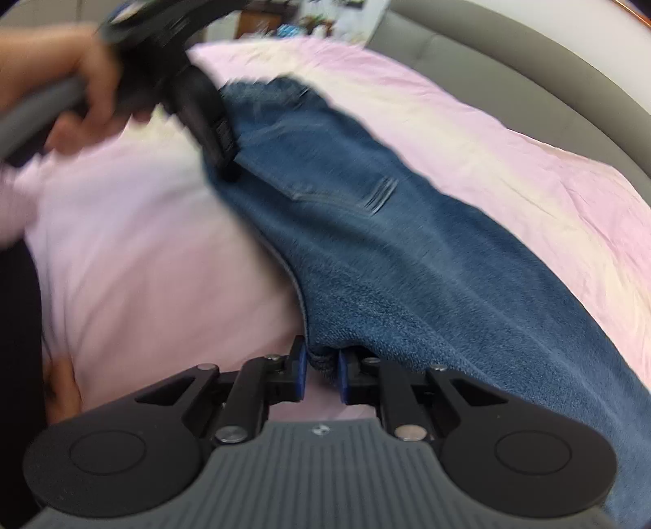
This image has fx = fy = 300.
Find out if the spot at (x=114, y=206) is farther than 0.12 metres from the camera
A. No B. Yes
B.
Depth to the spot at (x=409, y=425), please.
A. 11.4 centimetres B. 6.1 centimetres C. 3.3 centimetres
B.
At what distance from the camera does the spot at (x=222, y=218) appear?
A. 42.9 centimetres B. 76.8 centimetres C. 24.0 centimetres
C.
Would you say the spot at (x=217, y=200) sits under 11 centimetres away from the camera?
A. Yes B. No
B.
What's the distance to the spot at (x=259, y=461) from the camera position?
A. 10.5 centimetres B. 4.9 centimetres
B.
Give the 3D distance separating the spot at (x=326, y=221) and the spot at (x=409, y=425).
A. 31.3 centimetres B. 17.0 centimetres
B.
